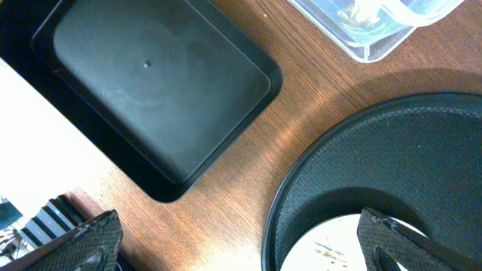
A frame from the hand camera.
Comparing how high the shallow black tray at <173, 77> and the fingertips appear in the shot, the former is higher.
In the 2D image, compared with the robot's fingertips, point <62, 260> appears lower.
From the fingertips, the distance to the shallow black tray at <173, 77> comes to 22cm.
